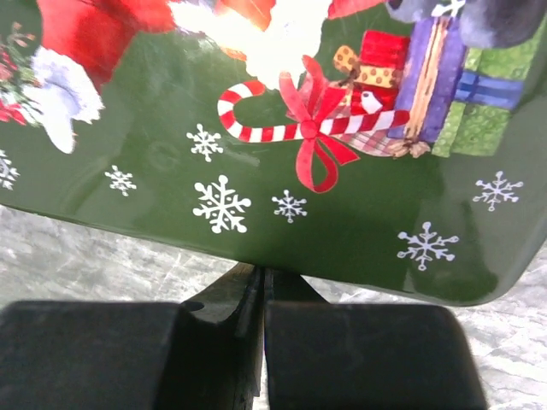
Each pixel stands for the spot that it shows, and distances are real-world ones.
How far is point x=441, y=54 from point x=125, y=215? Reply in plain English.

About 9 cm apart.

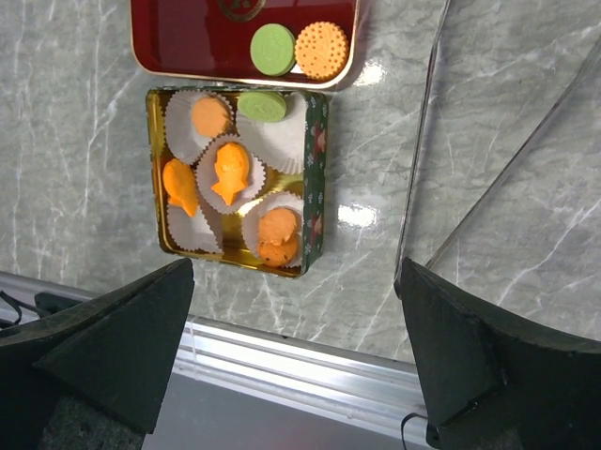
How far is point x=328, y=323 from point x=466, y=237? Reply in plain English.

About 17 cm apart.

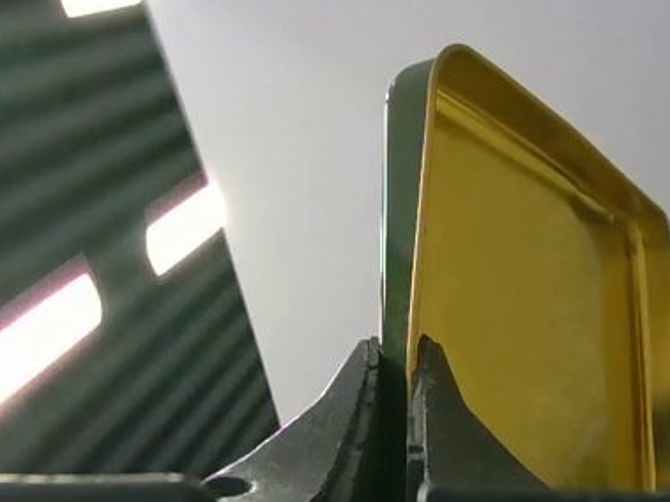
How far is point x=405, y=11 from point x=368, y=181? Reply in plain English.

About 20 cm apart.

